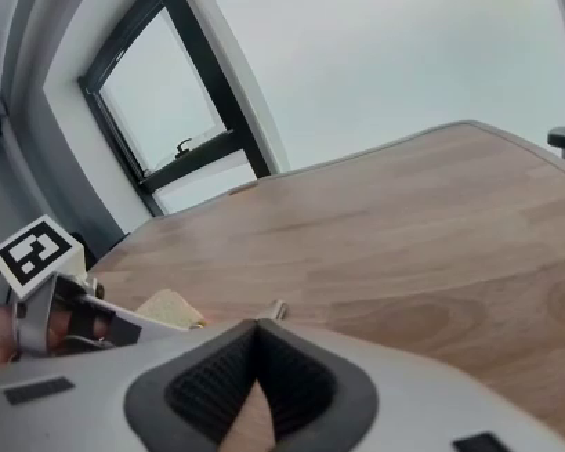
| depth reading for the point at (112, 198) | 1015 mm |
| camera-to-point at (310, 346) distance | 80 mm |
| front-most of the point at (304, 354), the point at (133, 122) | the point at (304, 354) |
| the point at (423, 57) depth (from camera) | 584 mm |
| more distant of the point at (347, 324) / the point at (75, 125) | the point at (75, 125) |
